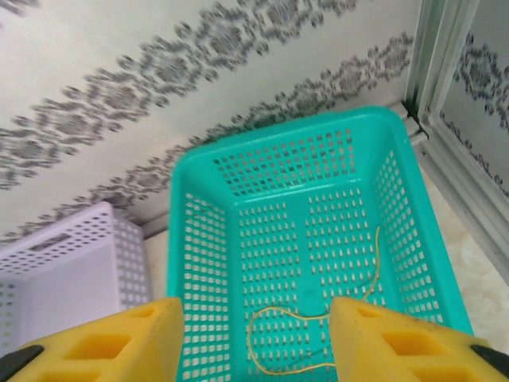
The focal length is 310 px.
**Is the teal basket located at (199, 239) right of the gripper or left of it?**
left

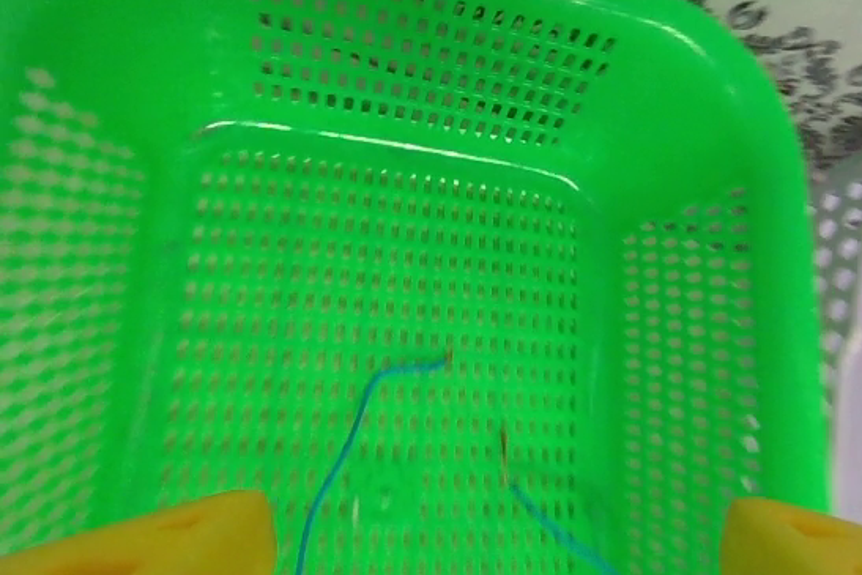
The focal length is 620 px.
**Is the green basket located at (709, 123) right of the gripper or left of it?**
right

